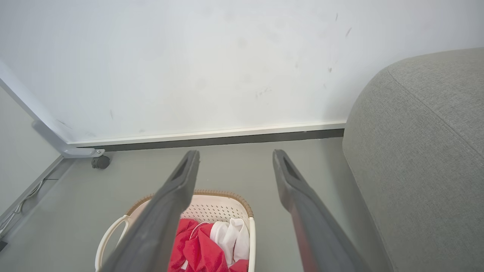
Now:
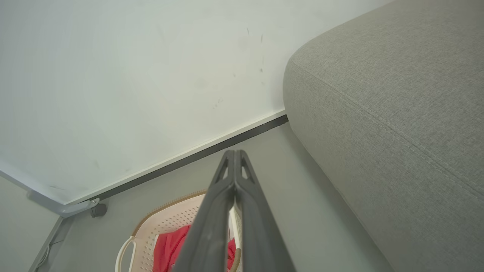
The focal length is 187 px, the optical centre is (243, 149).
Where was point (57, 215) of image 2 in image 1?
[58, 153]
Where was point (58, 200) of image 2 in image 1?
[62, 137]
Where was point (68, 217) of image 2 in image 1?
[69, 158]
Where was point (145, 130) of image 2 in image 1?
[173, 95]
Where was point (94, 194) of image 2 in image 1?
[101, 143]
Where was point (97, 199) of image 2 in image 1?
[102, 150]
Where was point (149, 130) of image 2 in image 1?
[177, 97]
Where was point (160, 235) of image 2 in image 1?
hidden
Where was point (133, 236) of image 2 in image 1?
[127, 215]
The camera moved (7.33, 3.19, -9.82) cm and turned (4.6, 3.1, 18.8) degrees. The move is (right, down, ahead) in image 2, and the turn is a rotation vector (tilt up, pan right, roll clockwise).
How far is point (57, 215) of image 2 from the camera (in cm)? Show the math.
In image 1: (58, 153)
Lens distortion: too large to triangulate
Depth by eye ~ 79.3 cm
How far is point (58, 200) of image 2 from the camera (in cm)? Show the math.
In image 1: (62, 137)
Lens distortion: too large to triangulate
Depth by eye ~ 83.2 cm
